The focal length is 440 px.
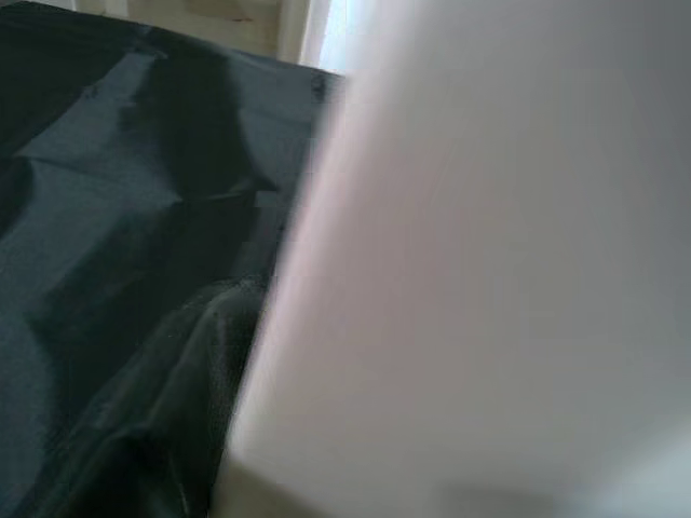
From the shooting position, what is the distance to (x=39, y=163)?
222 mm

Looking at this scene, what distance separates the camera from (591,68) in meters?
0.044

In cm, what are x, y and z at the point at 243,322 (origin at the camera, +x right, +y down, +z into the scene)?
(-1.7, 1.0, 7.3)

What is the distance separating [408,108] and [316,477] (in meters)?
0.051

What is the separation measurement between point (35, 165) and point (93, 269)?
3.35 inches

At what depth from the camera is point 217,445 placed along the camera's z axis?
63mm

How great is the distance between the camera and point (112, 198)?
21.6 cm

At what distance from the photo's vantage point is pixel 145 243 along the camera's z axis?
0.198m

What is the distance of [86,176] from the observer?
0.733 ft

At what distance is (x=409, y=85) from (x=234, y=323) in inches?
1.78

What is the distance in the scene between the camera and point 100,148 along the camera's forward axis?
0.811 feet

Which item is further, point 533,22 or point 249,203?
point 249,203

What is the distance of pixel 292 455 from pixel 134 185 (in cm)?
20.8

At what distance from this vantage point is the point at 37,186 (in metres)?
0.207

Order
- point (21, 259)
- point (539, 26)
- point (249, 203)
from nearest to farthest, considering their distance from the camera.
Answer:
point (539, 26) < point (21, 259) < point (249, 203)

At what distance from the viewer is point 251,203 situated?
0.242 m

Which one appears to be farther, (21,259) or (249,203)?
(249,203)

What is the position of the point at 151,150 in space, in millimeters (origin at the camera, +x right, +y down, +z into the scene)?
(-115, -63, 258)

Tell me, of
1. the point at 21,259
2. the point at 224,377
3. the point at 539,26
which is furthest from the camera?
the point at 21,259

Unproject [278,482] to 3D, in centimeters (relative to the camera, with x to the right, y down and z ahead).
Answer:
(-1.0, 3.2, 6.2)

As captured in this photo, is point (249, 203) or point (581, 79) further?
point (249, 203)

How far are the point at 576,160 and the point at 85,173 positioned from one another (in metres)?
0.241
